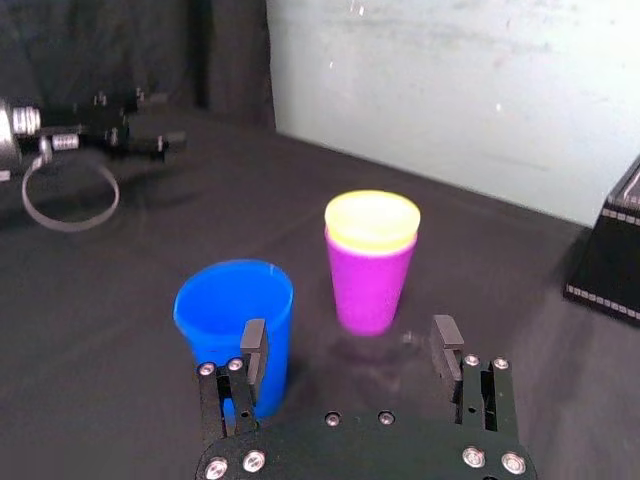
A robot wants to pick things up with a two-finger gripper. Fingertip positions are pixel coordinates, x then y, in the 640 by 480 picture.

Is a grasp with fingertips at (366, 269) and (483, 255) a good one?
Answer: No

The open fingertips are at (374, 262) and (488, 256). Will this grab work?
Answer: No

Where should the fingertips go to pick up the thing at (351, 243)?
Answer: [[311, 246], [429, 254]]

